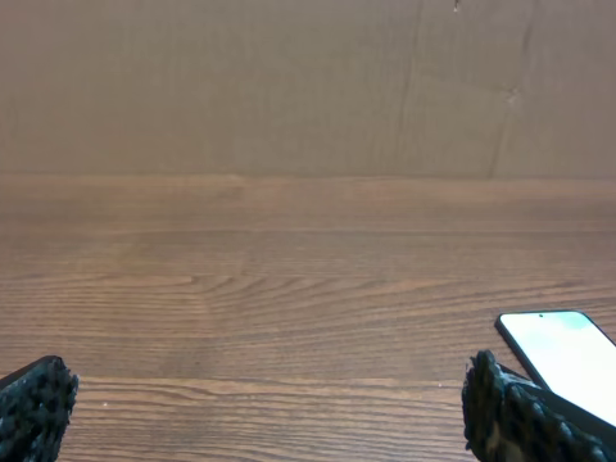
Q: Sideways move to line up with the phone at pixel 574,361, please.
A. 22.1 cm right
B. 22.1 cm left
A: A.
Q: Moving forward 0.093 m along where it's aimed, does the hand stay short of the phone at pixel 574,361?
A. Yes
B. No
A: A.
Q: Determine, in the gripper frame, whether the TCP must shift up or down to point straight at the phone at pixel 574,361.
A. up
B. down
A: B.
